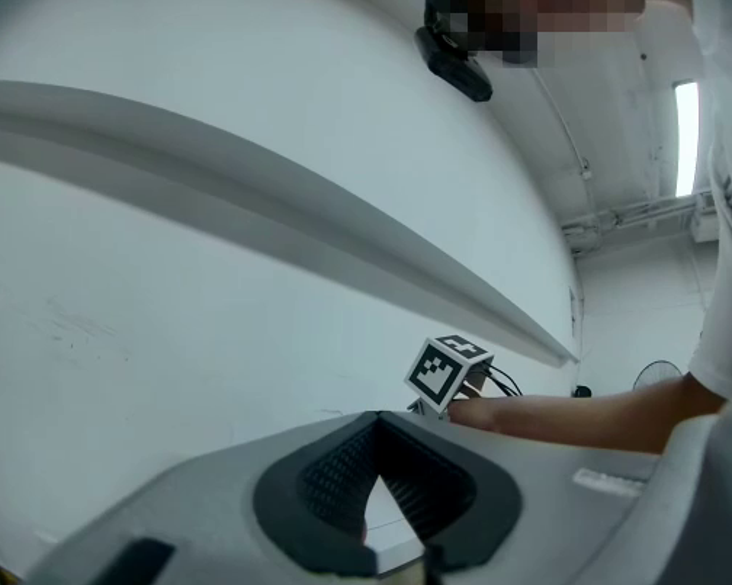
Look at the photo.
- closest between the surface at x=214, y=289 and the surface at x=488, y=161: the surface at x=214, y=289
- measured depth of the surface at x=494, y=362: 1.036 metres
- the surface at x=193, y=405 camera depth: 0.366 metres
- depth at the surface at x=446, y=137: 0.823 metres
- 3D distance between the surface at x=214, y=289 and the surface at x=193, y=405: 0.263 metres
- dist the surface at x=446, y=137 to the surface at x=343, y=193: 0.685 metres
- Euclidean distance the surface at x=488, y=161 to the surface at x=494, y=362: 1.119 metres
